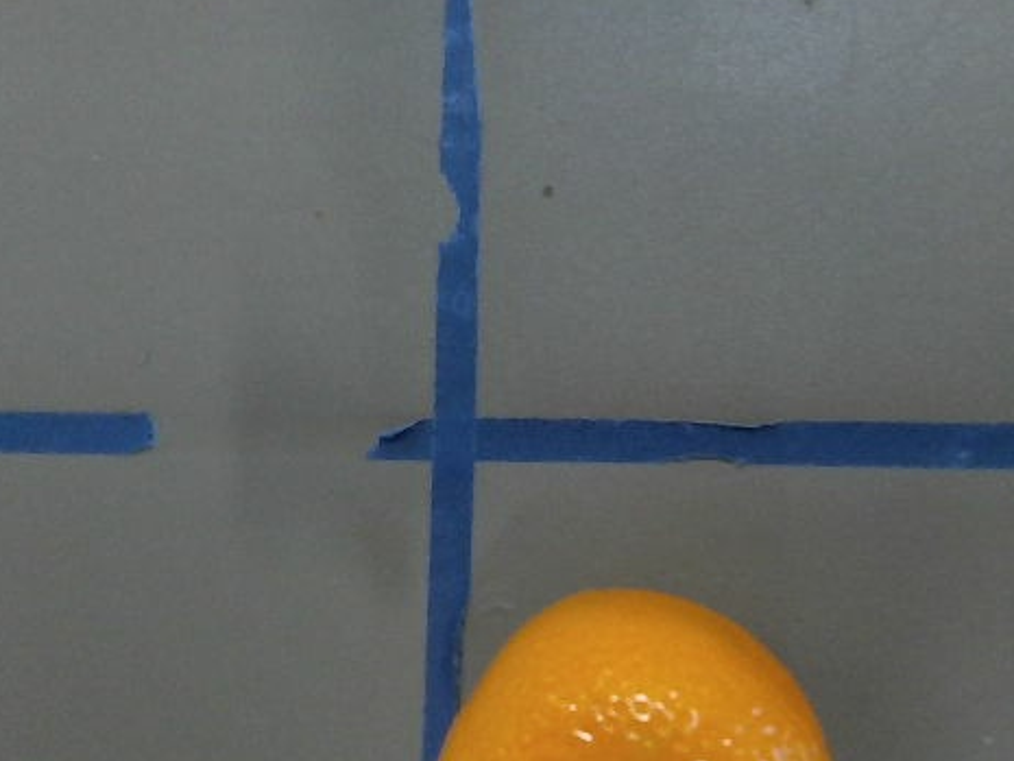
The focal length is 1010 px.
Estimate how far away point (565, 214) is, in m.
0.233
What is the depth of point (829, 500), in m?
0.221
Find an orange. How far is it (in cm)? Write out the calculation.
Pixel: (637, 705)
Edge pixels: (456, 720), (816, 720)
Span in pixels = 816 - 456 = 360 px
Real span: about 6.6 cm
Depth = focal length * real span / span in pixels = 1010 * 6.6 / 360 = 18.5 cm
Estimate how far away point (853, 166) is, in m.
0.228
